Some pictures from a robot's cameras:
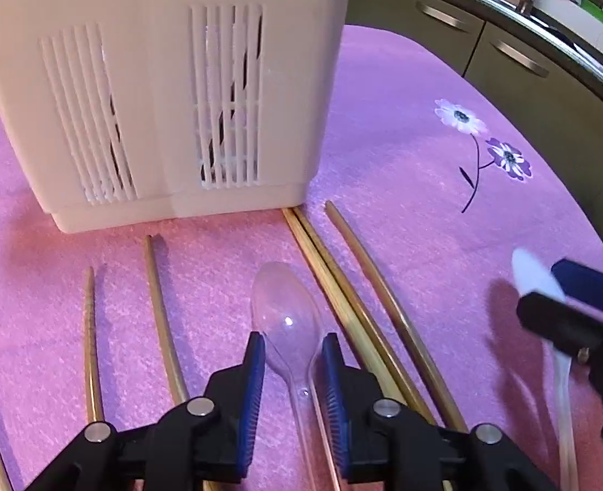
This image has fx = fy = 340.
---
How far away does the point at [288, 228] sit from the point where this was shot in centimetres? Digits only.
16
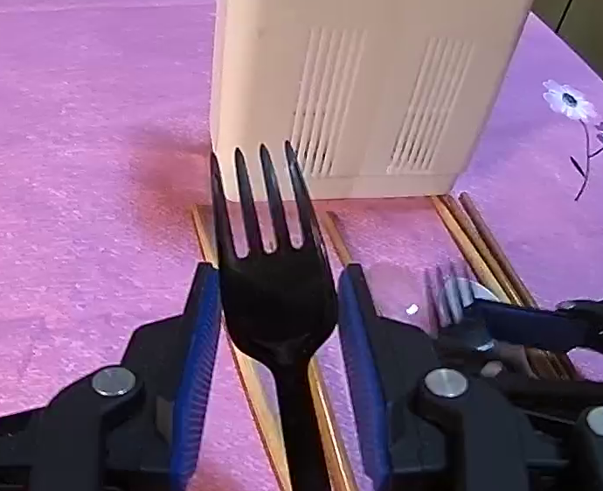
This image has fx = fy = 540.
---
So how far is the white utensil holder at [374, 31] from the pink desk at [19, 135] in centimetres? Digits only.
20
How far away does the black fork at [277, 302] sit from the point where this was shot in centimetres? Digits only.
13
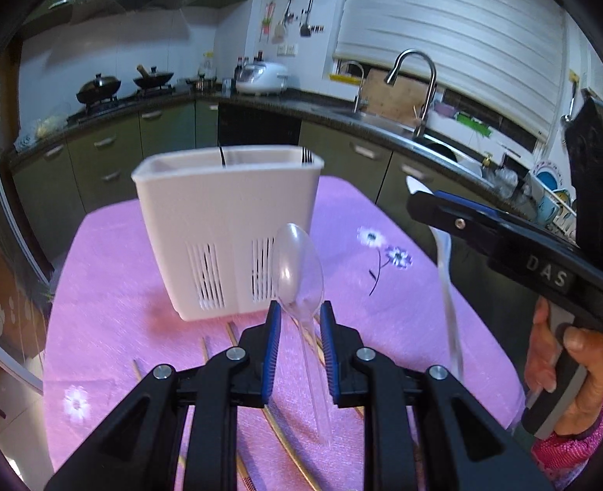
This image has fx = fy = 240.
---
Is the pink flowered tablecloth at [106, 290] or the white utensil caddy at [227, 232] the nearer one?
white utensil caddy
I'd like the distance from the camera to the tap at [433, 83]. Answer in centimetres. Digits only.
81
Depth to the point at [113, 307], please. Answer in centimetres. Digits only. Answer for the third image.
21
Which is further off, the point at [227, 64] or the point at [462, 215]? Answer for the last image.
point at [227, 64]
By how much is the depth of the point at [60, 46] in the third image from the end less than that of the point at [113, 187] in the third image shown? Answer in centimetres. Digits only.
104
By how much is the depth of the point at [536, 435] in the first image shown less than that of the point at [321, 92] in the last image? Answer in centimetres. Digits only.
122
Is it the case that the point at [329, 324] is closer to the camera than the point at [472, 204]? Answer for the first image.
Yes
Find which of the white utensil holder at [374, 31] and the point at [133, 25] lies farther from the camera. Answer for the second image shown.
point at [133, 25]
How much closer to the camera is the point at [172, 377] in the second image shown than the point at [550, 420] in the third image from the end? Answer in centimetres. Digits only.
3
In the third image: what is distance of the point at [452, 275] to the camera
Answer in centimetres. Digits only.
78
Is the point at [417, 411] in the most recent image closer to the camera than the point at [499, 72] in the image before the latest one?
Yes
